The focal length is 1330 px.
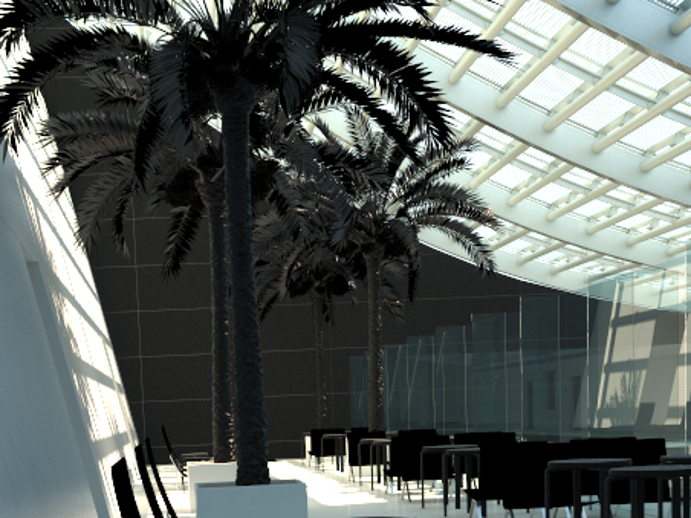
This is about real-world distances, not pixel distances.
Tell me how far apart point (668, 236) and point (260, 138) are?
1882cm

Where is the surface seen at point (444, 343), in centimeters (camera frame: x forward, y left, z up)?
(2372, -171, -145)

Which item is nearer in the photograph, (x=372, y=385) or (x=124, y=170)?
(x=124, y=170)

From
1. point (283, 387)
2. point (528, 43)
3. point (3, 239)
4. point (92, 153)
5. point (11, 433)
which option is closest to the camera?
point (11, 433)

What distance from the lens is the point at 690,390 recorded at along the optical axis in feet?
40.7

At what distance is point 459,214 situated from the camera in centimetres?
2566

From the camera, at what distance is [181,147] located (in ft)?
36.0

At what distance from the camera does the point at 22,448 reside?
9007mm

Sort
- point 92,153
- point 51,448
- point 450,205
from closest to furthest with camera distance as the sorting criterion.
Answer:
point 51,448, point 92,153, point 450,205

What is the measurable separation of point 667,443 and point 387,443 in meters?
7.23

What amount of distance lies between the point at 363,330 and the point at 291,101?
26.8 metres

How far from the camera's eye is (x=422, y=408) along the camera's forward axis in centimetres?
2642

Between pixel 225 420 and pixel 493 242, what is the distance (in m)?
20.7

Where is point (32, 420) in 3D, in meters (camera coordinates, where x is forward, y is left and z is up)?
(10.24, 2.42, -1.21)

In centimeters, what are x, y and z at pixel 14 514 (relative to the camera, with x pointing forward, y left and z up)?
(765, 195, -146)

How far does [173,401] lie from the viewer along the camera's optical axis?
3673cm

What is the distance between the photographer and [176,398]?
36745mm

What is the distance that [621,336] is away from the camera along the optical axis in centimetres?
1532

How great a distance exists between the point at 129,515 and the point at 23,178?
14.5 m

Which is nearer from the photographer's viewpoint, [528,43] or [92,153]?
[92,153]

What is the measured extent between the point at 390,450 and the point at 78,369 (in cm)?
471

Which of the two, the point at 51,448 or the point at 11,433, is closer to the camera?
the point at 11,433

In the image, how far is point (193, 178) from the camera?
17986mm
